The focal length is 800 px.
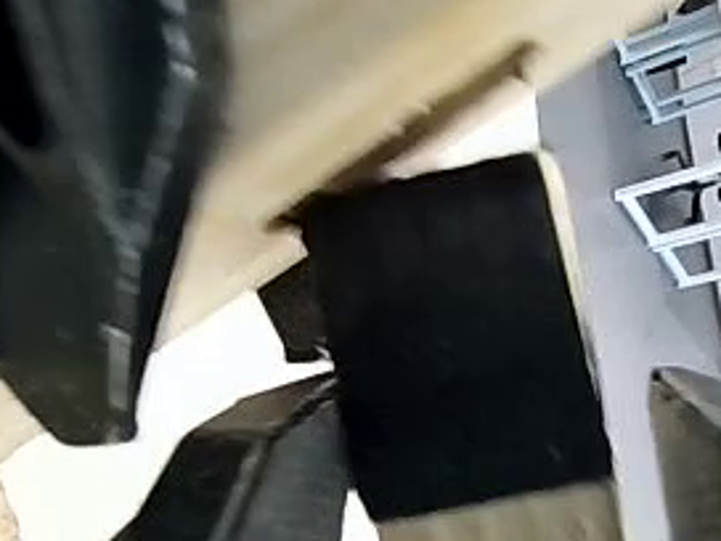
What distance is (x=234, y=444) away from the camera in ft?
0.258

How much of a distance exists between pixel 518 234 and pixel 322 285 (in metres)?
0.022

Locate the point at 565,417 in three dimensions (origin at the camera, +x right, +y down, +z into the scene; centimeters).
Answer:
(2.3, 1.6, 8.6)

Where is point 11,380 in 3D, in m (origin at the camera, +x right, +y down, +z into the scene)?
(-0.028, 0.009, 0.072)

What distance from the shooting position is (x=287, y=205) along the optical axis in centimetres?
8.1

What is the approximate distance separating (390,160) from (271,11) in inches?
0.85

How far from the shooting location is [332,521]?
0.300 ft

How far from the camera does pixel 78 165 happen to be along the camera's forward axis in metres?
0.063

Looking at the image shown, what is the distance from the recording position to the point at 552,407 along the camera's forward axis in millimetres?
86

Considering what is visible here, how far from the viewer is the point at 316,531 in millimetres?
86

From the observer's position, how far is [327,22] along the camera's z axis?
66mm

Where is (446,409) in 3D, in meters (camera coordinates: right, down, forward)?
(0.009, 0.015, 0.088)

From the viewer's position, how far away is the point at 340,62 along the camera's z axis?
6.6 cm

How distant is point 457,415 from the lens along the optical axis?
0.290 ft
